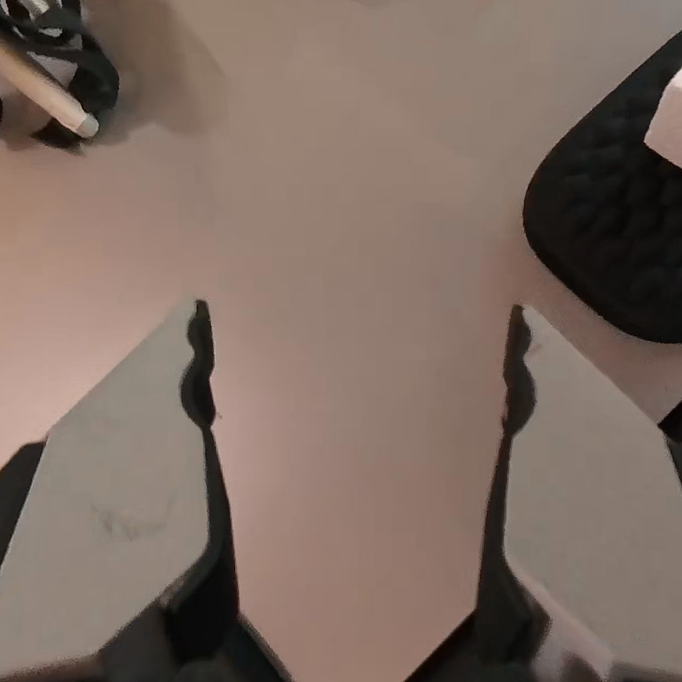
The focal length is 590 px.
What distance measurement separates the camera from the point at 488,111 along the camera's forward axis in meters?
0.342

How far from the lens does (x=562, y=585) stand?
0.067 meters

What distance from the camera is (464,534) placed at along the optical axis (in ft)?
0.945

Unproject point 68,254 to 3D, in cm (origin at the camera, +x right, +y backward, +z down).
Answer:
(-17.3, -38.7, -5.4)

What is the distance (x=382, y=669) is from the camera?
11.08 inches

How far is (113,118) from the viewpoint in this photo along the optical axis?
406 millimetres

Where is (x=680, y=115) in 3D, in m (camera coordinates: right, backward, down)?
(0.150, -0.257, -0.098)

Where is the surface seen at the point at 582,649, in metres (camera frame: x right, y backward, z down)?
(0.026, -0.061, 0.033)

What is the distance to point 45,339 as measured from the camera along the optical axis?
0.375 meters

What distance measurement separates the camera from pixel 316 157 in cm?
36.1

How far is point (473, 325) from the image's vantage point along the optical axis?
313 mm

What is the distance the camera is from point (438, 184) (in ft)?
1.109
